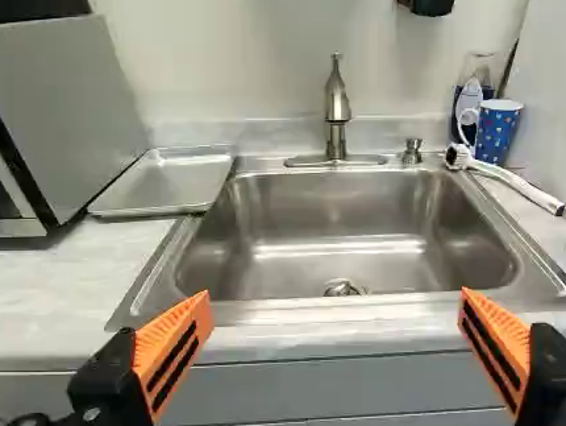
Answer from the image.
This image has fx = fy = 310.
What distance is the faucet at <337, 115> from the camera at? Answer in a sentence.
=> It's roughly 52.6 cm from the lens.
What's the depth of the spot at <99, 373> in this frame? Answer in a sentence.
=> Its depth is about 11.6 cm.
Checking: how far is the spot at <504, 377> from my camera right now? Tell me briefly.
=> 11.5 cm, roughly.
Estimate how far the faucet at <337, 115> lies from the spot at <400, 191> in the physical scene. Answer in a sentence.
=> That's roughly 32.7 cm.
The spot at <400, 191> — depth? Tell me briefly.
=> Depth: 75.7 cm.
